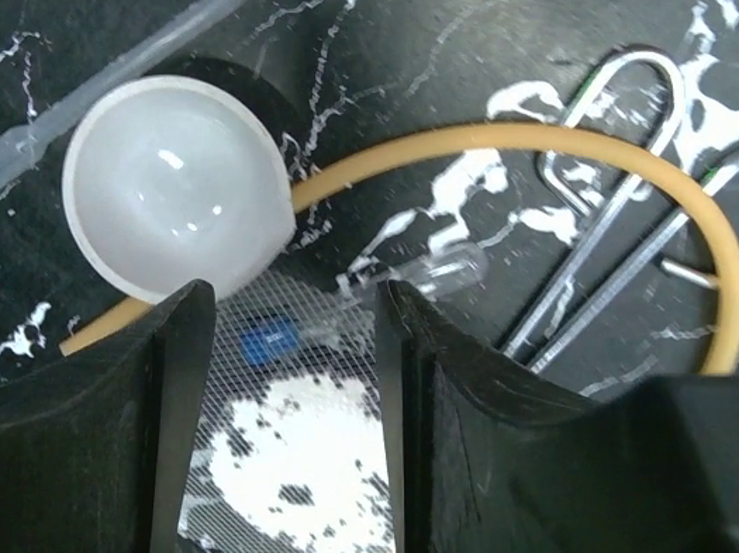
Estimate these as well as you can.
Q: Which edge of the yellow rubber tube, right or left as the camera sees it, should a person grab to hold it at the end nearest the gripper?
A: left
Q: If a plan requires the yellow rubber tube to be left of the gripper in the camera view, is that requirement met?
A: no
Q: Would you need to add to the small white bowl seen at (178, 194)'s x-coordinate to reach the centre's x?
A: yes
